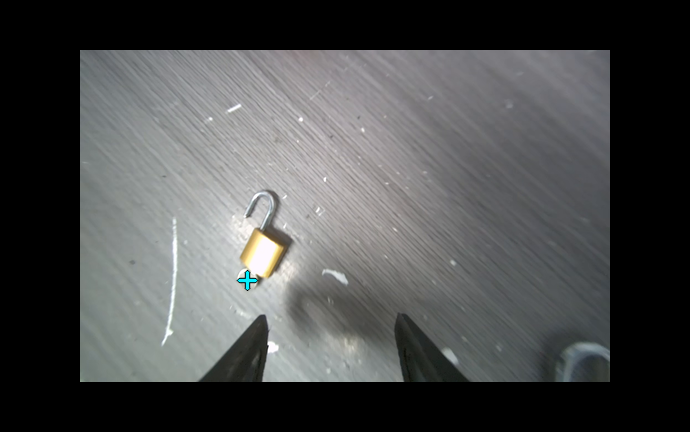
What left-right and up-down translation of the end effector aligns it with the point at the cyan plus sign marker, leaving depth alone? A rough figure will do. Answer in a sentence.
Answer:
Move the gripper 51mm left and 5mm up.
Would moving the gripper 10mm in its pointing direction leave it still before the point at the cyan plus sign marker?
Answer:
yep
